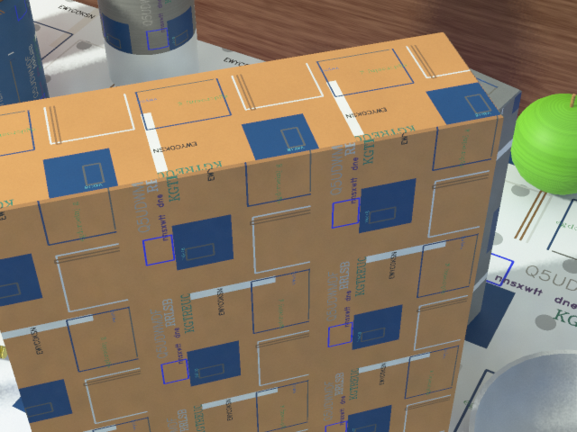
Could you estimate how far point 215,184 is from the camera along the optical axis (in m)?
0.334

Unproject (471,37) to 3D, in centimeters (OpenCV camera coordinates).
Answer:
(18.2, -17.8, 101.4)

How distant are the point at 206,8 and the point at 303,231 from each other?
0.847 m

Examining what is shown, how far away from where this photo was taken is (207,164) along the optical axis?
1.087ft

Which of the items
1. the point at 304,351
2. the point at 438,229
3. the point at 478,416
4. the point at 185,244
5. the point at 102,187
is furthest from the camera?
the point at 478,416

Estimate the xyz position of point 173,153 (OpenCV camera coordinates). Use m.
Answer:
(-0.038, -0.021, 0.335)

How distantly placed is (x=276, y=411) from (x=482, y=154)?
0.146 meters

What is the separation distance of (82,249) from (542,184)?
45.5cm

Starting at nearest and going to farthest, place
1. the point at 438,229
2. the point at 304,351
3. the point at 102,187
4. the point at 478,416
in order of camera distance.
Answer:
the point at 102,187 < the point at 438,229 < the point at 304,351 < the point at 478,416

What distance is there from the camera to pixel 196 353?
389 millimetres

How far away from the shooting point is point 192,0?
807mm

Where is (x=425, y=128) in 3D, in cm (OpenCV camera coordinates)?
(4.6, -3.0, 34.4)

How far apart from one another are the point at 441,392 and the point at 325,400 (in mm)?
56

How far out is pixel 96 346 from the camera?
371 mm

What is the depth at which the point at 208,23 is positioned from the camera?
117.9cm

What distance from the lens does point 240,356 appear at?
39.8 centimetres

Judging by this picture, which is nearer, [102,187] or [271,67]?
[102,187]

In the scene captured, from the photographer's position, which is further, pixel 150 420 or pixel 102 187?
pixel 150 420

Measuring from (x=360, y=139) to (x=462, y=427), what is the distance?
30.7 cm

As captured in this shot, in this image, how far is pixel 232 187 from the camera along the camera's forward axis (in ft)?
1.105

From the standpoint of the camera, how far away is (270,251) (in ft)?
1.189

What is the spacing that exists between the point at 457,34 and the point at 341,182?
0.709 m

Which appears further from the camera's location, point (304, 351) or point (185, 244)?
point (304, 351)
